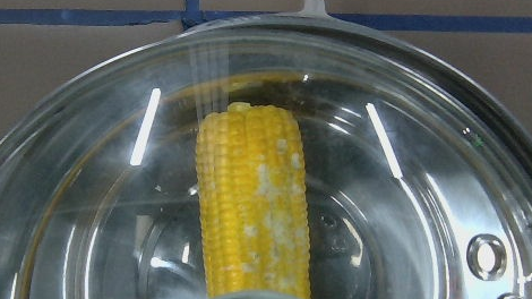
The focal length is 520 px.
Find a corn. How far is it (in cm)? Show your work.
Pixel: (249, 151)
Endpoints: (201, 206), (305, 199)
Size in the image = √((305 - 201)² + (206 - 199)²) = 104 px
Actual size ≈ 4.8 cm
Distance from the camera = focal length · actual size / size in the image = 520 · 4.8 / 104 = 24.0 cm
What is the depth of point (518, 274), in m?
0.199
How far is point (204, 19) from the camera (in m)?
0.326
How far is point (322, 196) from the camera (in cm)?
27.4
